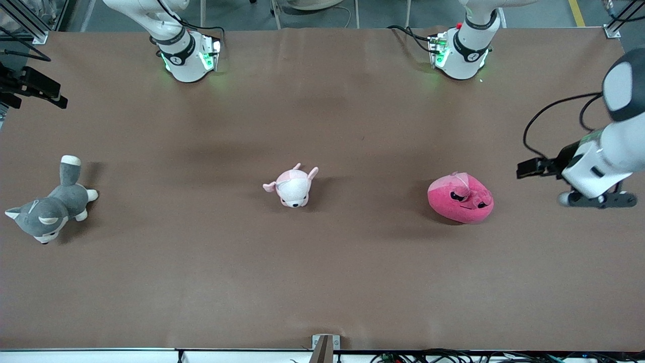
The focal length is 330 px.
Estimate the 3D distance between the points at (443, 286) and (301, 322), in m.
0.441
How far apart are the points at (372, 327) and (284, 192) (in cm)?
47.3
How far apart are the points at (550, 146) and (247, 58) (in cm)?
117.9
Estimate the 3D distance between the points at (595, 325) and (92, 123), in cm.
179.0
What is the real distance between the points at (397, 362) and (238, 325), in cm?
47.2
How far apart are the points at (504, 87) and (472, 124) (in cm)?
21.4
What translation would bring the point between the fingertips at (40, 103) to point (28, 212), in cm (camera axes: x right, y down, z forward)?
-30.1, 23.8, 31.5
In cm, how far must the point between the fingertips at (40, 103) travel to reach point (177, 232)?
55.6
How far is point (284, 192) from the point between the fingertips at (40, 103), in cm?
56.8
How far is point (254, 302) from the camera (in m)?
1.010
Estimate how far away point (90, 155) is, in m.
1.195
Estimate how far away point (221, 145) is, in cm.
120.0
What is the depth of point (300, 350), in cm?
96.3
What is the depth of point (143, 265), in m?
1.054
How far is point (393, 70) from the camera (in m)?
1.303
